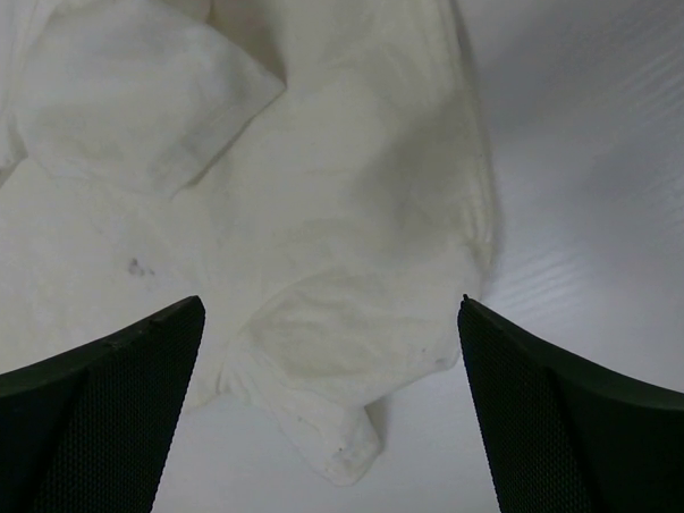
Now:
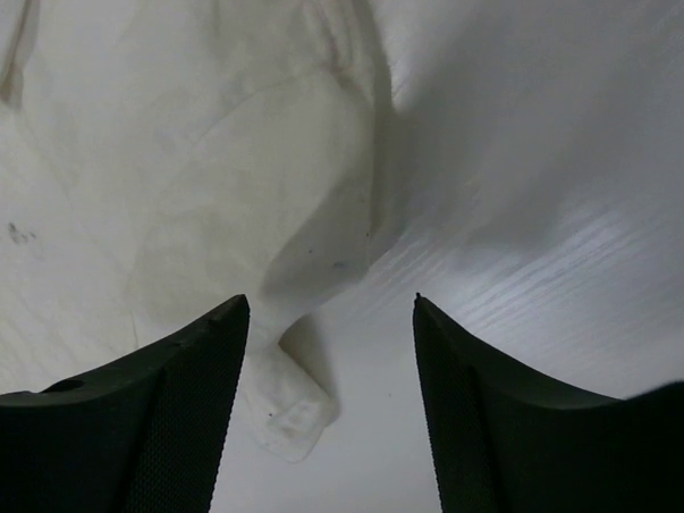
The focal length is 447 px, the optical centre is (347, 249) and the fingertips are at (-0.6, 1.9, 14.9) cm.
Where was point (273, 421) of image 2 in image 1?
[339, 454]
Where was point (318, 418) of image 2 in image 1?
[371, 454]
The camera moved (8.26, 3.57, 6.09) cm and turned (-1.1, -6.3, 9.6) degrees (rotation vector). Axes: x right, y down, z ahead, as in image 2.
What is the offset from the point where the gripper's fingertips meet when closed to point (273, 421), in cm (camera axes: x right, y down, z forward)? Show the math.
Same point in image 1: (339, 454)
Lens distortion: small
With the camera's turn undone = (339, 454) rotated by (1.1, 6.3, -9.6) degrees = (422, 440)
Disparity in x = 422 − 273 = 149 px
Pixels from centre = 422 − 347 = 75 px
Depth = (focal length × move right − pixels from centre × move ahead) / disparity = (447 × 8.26 − 75 × 6.09) / 149 = (3692.22 − 456.75) / 149 = 3235.47 / 149 = 21.7 cm
Right of the camera = (x − centre x) × depth / focal length = (273 − 347) × 21.7 / 447 = -3.6 cm
Down from the camera = (y − centre y) × depth / focal length = (421 − 249) × 21.7 / 447 = 8.3 cm
Offset = (right, down, depth) − fingertips = (-3.6, 8.3, 21.7) − (-0.6, 1.9, 14.9) = (-3.0, 6.4, 6.8) cm
Between the fingers? no
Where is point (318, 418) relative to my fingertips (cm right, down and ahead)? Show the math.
Same point in image 1: (371, 454)
Lens distortion: small
With the camera's turn undone = (371, 454) rotated by (1.1, 6.3, -9.6) degrees = (454, 436)
Disparity in x = 454 − 318 = 136 px
Pixels from centre = 454 − 347 = 107 px
Depth = (focal length × move right − pixels from centre × move ahead) / disparity = (447 × 8.26 − 107 × 6.09) / 136 = (3692.22 − 651.63) / 136 = 3040.59 / 136 = 22.4 cm
Right of the camera = (x − centre x) × depth / focal length = (318 − 347) × 22.4 / 447 = -1.5 cm
Down from the camera = (y − centre y) × depth / focal length = (418 − 249) × 22.4 / 447 = 8.5 cm
Offset = (right, down, depth) − fingertips = (-1.5, 8.5, 22.4) − (-0.6, 1.9, 14.9) = (-0.9, 6.6, 7.5) cm
Between the fingers? no
